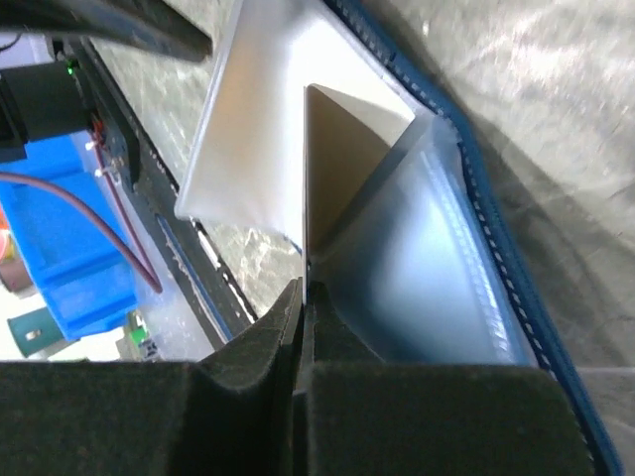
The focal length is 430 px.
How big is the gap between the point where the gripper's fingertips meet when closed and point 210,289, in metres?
0.200

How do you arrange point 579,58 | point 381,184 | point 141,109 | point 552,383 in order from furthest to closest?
point 141,109, point 381,184, point 579,58, point 552,383

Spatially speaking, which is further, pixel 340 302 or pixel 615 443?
pixel 340 302

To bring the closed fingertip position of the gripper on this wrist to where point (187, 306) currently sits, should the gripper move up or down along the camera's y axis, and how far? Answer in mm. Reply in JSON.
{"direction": "down", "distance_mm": 47}

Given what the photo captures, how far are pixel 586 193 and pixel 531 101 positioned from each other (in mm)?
22

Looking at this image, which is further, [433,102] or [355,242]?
[355,242]

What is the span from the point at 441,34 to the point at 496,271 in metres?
0.056

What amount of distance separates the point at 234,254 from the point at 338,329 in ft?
0.582

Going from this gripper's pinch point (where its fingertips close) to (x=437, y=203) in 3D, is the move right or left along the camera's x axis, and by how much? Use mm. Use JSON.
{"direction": "right", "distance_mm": 33}

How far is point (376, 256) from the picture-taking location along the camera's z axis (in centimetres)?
12.4

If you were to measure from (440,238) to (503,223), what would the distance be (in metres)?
0.015

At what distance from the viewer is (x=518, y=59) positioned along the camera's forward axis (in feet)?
0.285

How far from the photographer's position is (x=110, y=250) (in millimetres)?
552

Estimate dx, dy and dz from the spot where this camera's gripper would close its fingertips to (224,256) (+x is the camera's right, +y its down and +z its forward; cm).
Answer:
(-5.7, -0.6, 13.3)

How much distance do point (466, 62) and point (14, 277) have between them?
331.2 cm

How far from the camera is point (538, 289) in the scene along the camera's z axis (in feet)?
0.336

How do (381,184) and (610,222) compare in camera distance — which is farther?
(381,184)

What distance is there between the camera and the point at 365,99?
0.395ft

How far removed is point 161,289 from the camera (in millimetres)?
432

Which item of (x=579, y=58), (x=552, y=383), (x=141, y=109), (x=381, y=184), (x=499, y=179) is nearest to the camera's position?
(x=552, y=383)

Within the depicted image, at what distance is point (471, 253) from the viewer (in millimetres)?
99

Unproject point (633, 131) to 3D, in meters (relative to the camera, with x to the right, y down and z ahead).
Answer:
(0.056, -0.019, 0.075)

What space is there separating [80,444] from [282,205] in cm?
14.2

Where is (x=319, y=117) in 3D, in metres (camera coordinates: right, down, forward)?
(0.001, -0.037, 0.131)

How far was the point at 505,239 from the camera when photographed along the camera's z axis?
9.8 centimetres

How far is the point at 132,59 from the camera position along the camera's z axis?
291 mm

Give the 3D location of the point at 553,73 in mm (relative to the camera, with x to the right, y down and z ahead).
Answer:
(46, -32, 83)
